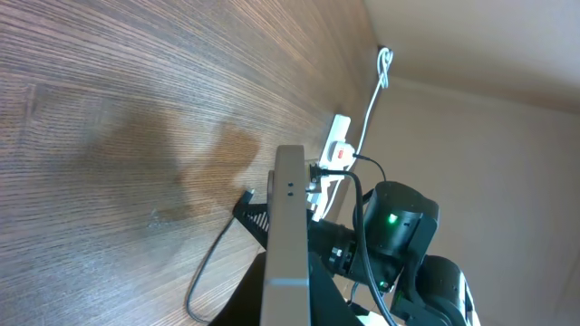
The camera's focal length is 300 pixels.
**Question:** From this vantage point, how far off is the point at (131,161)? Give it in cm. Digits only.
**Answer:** 22.3

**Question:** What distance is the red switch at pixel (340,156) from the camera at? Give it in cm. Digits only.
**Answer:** 60.8

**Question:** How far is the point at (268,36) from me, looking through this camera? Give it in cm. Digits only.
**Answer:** 32.6

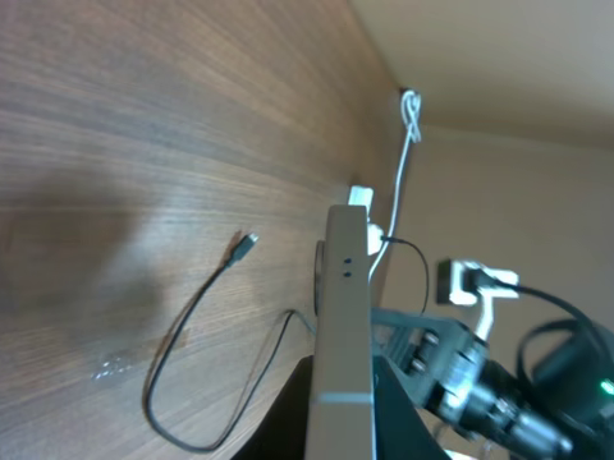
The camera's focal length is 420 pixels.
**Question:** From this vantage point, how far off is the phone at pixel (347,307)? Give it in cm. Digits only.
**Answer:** 8.2

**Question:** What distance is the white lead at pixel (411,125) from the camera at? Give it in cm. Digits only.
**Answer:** 89.1

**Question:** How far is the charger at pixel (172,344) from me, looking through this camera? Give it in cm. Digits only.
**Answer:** 34.0

